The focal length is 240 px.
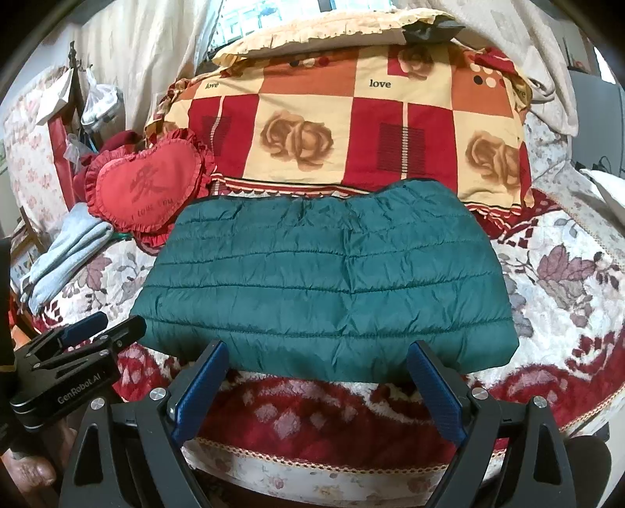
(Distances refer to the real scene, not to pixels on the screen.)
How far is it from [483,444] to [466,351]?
14.3 centimetres

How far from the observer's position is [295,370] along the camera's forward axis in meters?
0.201

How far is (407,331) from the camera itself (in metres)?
0.186

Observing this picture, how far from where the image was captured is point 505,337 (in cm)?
15.4

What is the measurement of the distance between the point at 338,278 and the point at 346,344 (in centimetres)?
6.2

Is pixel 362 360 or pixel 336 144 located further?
pixel 336 144

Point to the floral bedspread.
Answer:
[566, 281]

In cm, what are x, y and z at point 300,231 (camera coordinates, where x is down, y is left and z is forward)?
(-5.1, 1.6, 26.3)

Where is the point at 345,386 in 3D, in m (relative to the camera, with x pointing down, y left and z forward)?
(0.107, -0.030, 0.219)

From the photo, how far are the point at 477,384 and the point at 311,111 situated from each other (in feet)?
2.161

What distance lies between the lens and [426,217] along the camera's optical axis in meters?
0.253

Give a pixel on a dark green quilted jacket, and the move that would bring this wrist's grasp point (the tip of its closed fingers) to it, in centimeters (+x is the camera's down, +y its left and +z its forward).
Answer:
(324,281), offset (-3.2, -0.8, 9.1)

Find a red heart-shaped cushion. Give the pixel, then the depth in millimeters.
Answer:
[149,192], 540 millimeters

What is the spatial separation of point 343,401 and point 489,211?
53.0cm

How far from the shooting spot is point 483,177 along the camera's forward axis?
1.456 ft

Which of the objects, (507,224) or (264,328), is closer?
(264,328)

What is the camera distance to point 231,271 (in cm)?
24.5

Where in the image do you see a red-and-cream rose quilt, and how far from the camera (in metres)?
(352, 129), 0.516 metres

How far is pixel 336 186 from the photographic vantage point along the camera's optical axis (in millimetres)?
537

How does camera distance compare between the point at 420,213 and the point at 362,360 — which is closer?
the point at 362,360

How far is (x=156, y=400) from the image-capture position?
0.066 m
